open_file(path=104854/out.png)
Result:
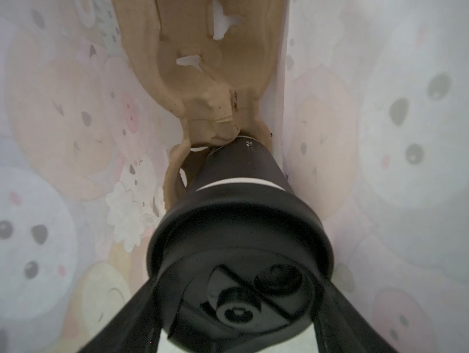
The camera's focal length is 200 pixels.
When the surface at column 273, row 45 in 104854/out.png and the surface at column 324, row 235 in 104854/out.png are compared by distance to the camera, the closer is the surface at column 324, row 235 in 104854/out.png.
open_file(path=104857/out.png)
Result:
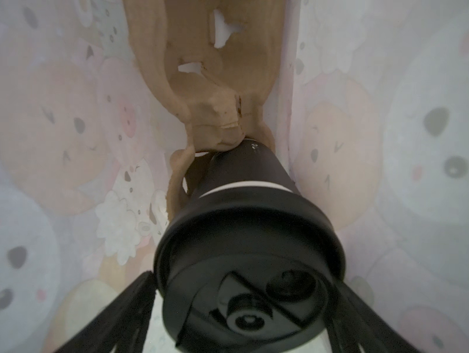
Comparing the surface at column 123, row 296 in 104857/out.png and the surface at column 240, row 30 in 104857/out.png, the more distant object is the surface at column 240, row 30 in 104857/out.png.
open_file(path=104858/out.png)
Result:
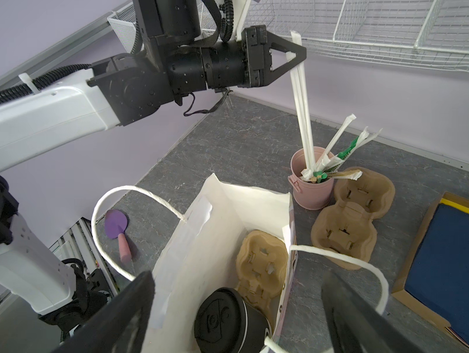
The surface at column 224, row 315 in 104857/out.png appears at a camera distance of 8.0 cm.
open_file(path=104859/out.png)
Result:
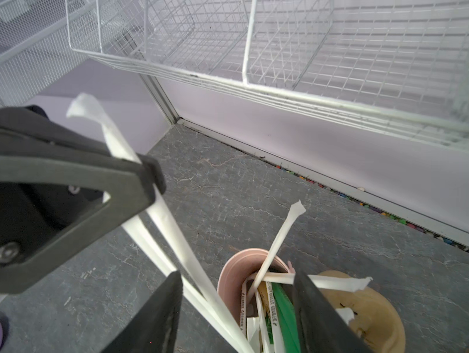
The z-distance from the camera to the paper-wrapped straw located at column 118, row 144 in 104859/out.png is 7.3 cm.
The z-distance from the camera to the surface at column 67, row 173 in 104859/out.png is 6.9 cm.
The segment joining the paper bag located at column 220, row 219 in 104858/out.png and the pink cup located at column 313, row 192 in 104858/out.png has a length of 22.4 cm.
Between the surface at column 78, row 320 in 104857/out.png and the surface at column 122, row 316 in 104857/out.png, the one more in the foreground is the surface at column 122, row 316 in 104857/out.png.
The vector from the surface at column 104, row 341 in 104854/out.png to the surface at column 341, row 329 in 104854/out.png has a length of 7.4 cm.
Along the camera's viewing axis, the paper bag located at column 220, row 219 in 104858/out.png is 32.7 cm out.
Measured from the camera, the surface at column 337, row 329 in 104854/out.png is 6.1 cm away.
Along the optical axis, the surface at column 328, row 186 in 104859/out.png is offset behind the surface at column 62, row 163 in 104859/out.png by 33.4 cm.
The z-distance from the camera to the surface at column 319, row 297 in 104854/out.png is 7.4 cm.
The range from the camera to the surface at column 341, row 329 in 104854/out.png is 6.3 cm.
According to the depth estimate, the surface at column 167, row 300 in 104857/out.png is 7.9 cm from the camera.
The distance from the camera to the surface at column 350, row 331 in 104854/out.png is 6.0 cm.
